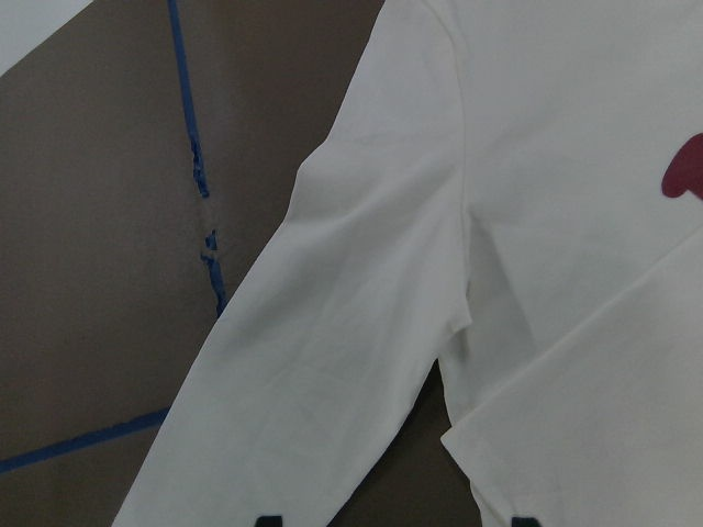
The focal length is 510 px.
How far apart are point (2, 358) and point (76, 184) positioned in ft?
0.566

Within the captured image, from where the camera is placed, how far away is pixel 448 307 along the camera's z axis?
0.280 metres

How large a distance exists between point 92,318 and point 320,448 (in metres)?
0.232

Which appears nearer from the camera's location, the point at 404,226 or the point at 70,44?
the point at 404,226

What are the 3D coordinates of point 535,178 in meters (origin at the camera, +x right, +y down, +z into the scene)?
(0.097, -0.045, 0.271)

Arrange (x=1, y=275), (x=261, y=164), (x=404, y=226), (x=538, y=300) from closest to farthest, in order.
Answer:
1. (x=538, y=300)
2. (x=404, y=226)
3. (x=261, y=164)
4. (x=1, y=275)

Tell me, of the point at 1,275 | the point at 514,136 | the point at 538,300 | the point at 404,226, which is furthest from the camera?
the point at 1,275

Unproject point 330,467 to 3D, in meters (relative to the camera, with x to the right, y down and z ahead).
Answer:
(-0.013, 0.120, 0.297)

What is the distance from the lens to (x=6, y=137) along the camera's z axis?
0.522 m

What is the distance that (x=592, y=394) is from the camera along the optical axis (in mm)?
241

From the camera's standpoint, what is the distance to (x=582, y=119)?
26.5 centimetres

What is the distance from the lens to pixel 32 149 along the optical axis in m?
0.497

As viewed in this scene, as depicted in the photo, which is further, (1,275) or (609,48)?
(1,275)

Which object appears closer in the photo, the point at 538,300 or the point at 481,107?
the point at 538,300

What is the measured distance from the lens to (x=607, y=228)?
0.821 feet

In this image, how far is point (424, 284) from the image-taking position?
28.9 cm

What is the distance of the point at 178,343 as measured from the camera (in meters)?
0.367

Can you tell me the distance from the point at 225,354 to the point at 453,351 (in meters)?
0.158

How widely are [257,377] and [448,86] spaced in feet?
0.715

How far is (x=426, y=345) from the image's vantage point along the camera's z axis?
281 mm

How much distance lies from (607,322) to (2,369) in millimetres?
494

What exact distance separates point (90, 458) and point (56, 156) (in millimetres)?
276

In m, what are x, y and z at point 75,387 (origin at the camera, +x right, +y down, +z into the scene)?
(-0.224, 0.101, 0.409)
